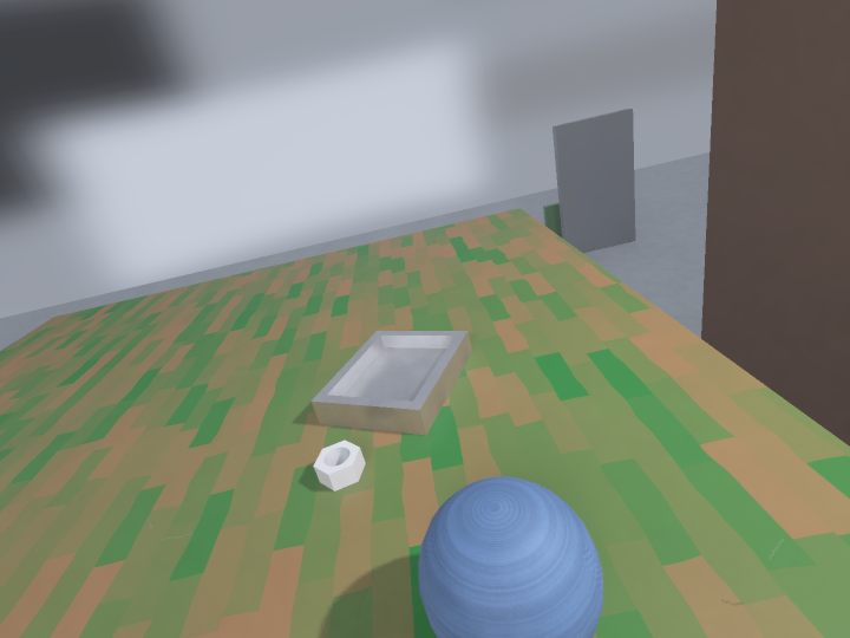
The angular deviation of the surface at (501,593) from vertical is 41 deg.
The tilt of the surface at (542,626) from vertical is 26 deg.
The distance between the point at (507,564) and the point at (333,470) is 15.1 centimeters.
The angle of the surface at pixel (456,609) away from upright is 28 deg.
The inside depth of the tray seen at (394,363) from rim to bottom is 1.2 centimeters.
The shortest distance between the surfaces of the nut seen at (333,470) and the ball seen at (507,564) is 9.2 centimeters.
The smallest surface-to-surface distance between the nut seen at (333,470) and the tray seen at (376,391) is 2.7 centimeters.
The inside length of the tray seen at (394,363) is 8.7 centimeters.
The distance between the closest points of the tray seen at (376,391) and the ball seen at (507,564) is 9.9 centimeters.
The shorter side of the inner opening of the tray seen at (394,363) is 7.0 centimeters.
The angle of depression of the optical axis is 25 deg.
